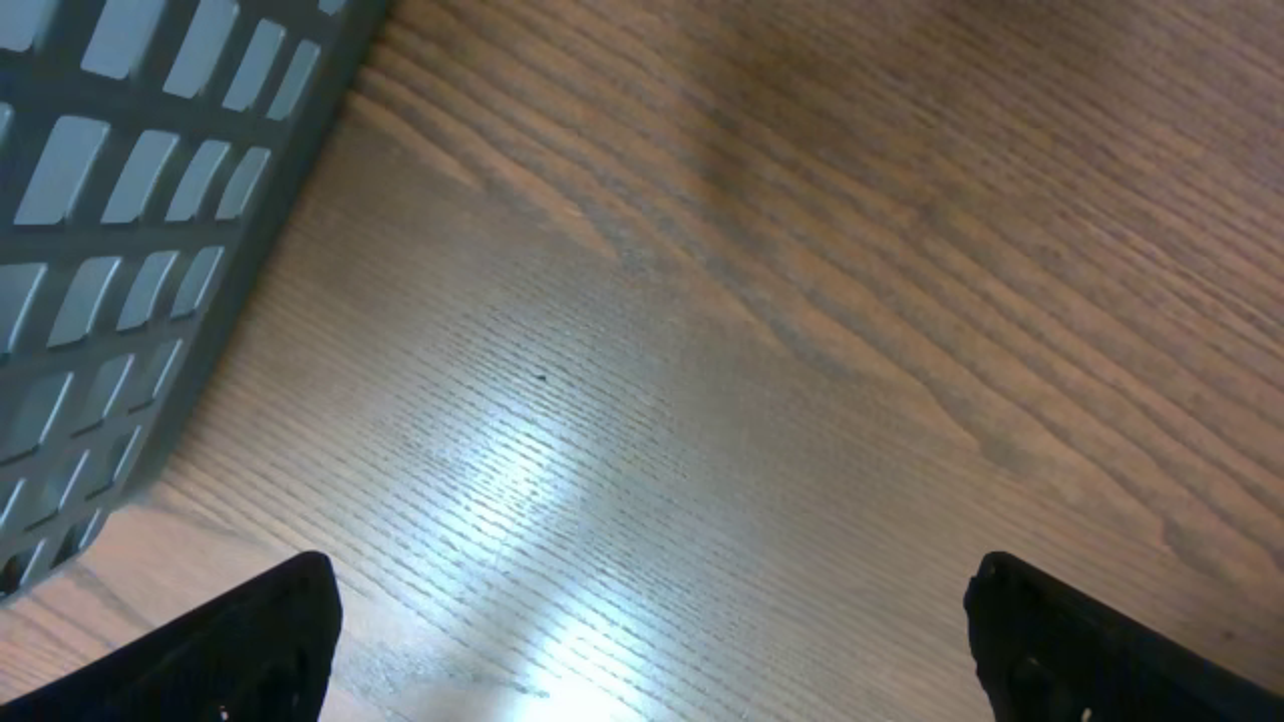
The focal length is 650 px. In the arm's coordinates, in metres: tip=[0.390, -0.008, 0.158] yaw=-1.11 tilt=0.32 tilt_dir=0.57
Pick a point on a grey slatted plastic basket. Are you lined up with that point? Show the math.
Grey slatted plastic basket: at (171, 97)
Where the gripper would land: (659, 390)
Gap right in the picture ≈ -0.117 m
Gap up in the picture ≈ 0.087 m
Picture right, in the arm's axes = (cos(yaw), sin(yaw)) = (cos(-1.11), sin(-1.11)) = (0.445, -0.896)
Picture up, in the arm's axes = (-sin(yaw), cos(yaw)) = (0.896, 0.445)
Move = gap right * picture right + gap up * picture up = -0.117 * (0.445, -0.896) + 0.087 * (0.896, 0.445) = (0.026, 0.144) m
Target = tip + move = (0.390, -0.008) + (0.026, 0.144) = (0.416, 0.136) m
Length of the move = sqrt(0.026^2 + 0.144^2) = 0.146 m
Lined up (within 0.02 m)? 0.146 >= 0.02, so no
